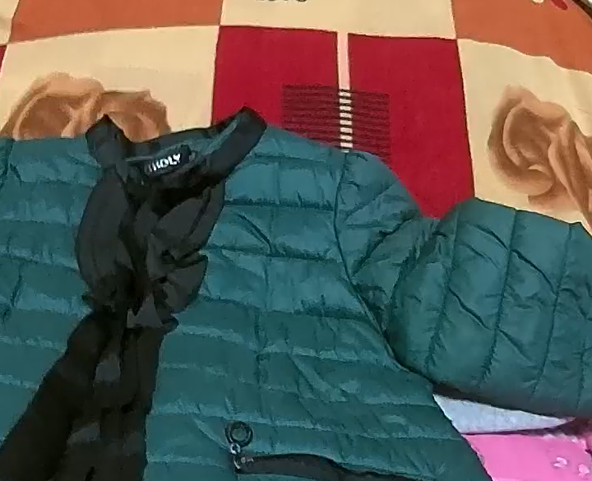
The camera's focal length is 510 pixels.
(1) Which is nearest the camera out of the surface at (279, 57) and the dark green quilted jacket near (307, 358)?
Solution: The dark green quilted jacket near (307, 358)
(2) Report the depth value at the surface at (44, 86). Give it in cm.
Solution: About 49.7cm
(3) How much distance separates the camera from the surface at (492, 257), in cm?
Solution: About 36.9cm
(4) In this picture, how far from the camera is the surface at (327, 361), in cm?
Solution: About 34.0cm
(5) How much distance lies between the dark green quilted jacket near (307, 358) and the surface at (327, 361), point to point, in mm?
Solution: About 15mm
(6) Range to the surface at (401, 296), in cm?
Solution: About 37.5cm
